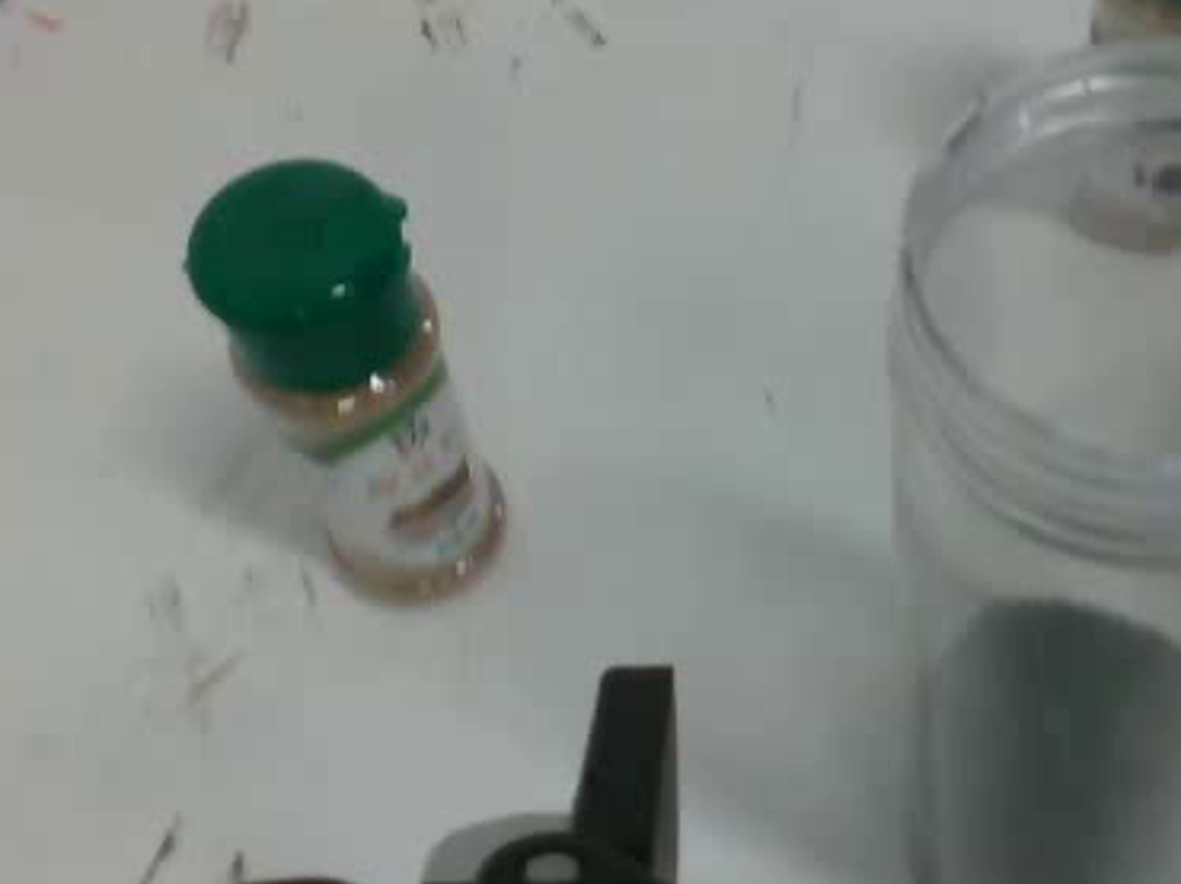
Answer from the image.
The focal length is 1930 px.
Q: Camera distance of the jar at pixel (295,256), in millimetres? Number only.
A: 328
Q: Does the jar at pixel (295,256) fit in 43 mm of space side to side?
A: yes
